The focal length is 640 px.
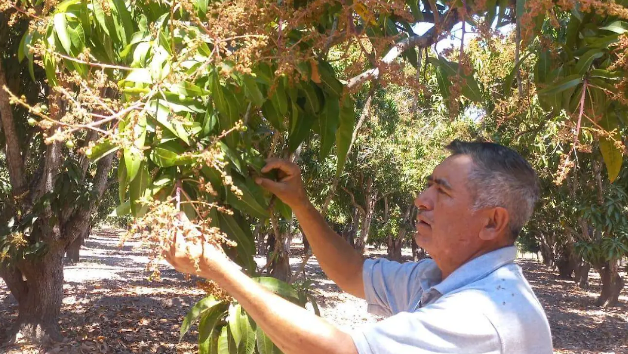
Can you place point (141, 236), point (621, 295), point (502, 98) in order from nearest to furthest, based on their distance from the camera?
point (141, 236) → point (502, 98) → point (621, 295)

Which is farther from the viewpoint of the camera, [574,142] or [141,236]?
[574,142]

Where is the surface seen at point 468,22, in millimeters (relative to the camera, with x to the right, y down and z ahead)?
(421, -423, 1760)

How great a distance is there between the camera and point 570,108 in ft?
6.52

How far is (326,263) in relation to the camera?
196cm

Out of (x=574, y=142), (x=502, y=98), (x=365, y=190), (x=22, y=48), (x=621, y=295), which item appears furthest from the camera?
(x=621, y=295)

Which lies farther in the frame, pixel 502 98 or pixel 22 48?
pixel 502 98

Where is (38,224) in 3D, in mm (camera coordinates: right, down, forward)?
(-2702, 471, 6075)

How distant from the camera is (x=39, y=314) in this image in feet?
20.9

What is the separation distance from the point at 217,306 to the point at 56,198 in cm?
492

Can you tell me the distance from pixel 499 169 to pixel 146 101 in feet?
2.73

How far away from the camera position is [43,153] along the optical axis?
6.85 meters

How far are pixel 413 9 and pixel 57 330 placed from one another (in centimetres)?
574

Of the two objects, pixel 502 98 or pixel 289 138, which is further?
pixel 502 98

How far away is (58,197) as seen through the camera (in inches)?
229

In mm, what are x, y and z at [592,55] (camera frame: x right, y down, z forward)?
(740, -324, 1742)

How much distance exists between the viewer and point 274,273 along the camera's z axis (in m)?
6.71

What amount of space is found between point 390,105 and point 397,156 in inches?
56.0

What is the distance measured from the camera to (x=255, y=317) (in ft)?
3.88

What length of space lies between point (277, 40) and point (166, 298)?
9574 mm

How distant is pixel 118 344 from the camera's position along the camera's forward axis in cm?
674

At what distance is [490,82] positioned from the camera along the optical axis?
5942mm

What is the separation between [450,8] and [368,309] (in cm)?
92
